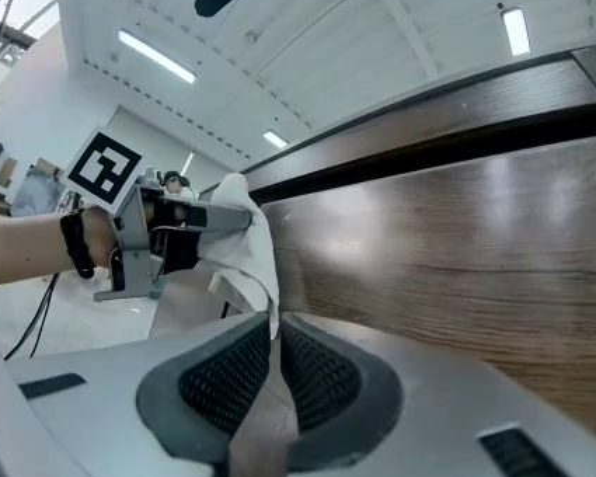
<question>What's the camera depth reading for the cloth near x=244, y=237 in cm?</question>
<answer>Roughly 23.9 centimeters.</answer>
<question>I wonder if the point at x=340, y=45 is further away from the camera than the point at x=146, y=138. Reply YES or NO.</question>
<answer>NO.</answer>
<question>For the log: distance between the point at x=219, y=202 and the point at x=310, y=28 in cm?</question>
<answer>Roughly 252.9 centimeters.</answer>
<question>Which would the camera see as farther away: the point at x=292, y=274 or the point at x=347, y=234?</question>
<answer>The point at x=292, y=274.</answer>
